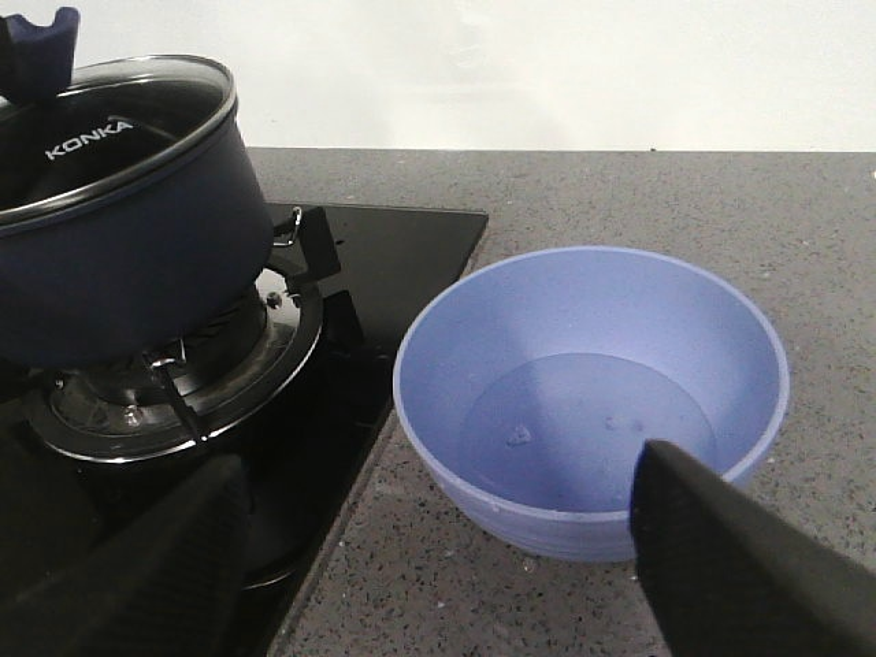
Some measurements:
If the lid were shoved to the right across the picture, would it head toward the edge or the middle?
the middle

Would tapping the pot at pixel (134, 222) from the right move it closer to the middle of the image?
no

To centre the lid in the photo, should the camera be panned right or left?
left

